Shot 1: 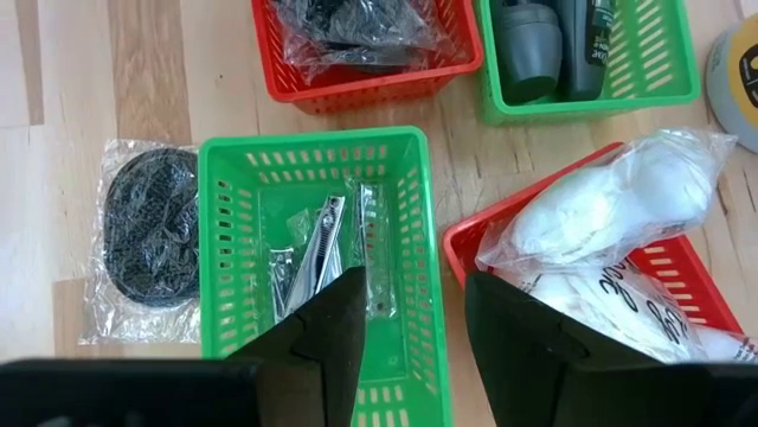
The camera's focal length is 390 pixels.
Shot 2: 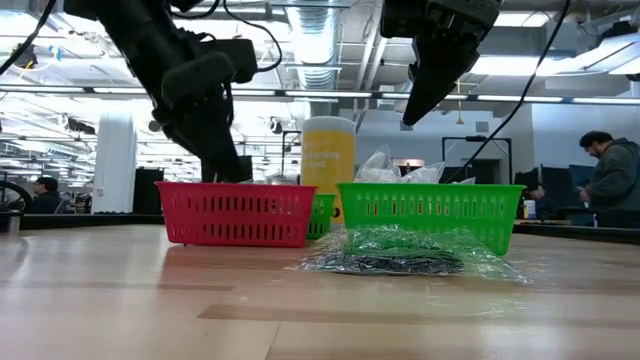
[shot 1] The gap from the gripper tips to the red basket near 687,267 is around 16.9 cm.
